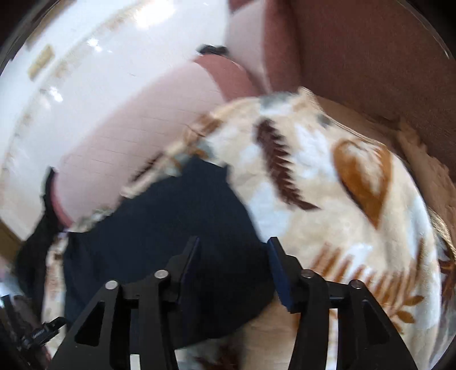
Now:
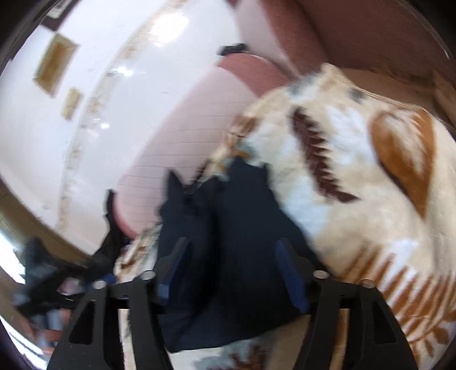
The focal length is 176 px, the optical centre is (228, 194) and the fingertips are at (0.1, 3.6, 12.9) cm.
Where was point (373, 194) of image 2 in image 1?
[332, 206]
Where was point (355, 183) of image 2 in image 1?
[315, 194]
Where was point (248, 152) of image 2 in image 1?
[207, 152]
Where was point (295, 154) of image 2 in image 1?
[257, 162]
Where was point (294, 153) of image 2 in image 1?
[256, 160]
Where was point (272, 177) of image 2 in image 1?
[232, 179]
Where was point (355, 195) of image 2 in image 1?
[315, 205]
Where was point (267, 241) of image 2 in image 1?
[238, 240]
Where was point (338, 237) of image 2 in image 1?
[300, 239]
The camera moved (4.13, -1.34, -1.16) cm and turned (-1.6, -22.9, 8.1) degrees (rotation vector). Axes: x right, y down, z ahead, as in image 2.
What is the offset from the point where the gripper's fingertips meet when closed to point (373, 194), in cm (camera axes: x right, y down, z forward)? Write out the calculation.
Same point in image 1: (332, 206)
Lens distortion: too large to triangulate
Depth ≈ 13.4 cm
Right of the camera ≈ 14.8 cm
Down from the camera ≈ 0.0 cm
From the fingertips = (right, down, depth) - fingertips = (14.8, 0.0, 13.4) - (0.1, 3.6, 12.9) = (14.7, -3.6, 0.5) cm
If I closed now, would that point be between the fingertips? no
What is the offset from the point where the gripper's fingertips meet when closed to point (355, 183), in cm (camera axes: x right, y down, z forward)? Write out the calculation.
Same point in image 1: (315, 194)
Lens distortion: too large to triangulate
Depth ≈ 15.8 cm
Right of the camera ≈ 14.1 cm
Down from the camera ≈ -1.3 cm
From the fingertips = (right, down, depth) - fingertips = (14.1, -1.3, 15.8) - (0.1, 3.6, 12.9) = (14.0, -4.9, 2.9) cm
If I closed now, would that point be between the fingertips? no
